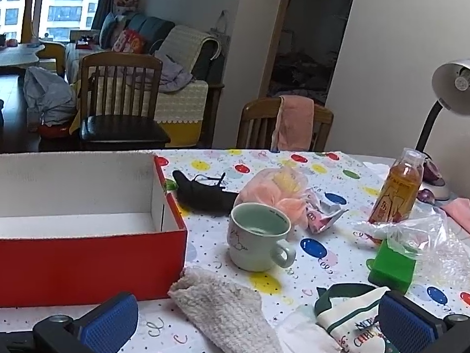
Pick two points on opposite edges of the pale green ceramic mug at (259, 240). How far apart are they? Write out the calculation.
Actual size ~ 10.1 cm
Edges: (255, 203), (264, 270)
Size in pixels = sqrt((264 - 255)**2 + (270 - 203)**2) = 68 px
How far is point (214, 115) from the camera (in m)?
2.304
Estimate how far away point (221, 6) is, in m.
2.262
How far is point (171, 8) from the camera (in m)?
3.021
